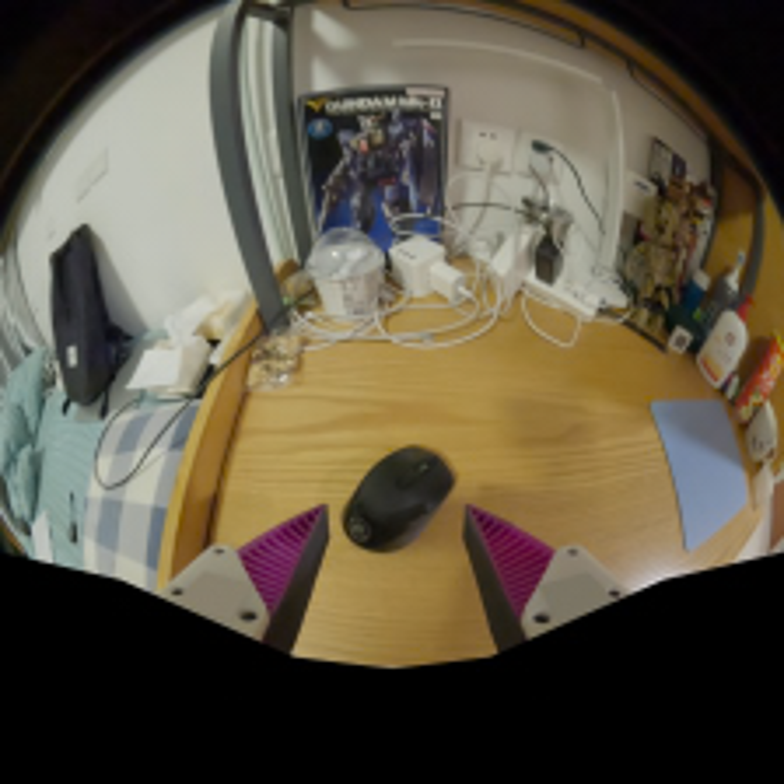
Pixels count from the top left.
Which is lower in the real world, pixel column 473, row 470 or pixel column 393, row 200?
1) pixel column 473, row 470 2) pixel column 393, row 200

1

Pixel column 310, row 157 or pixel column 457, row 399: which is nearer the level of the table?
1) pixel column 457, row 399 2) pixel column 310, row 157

1

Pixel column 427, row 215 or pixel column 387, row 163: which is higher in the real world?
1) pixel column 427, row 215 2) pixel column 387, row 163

2

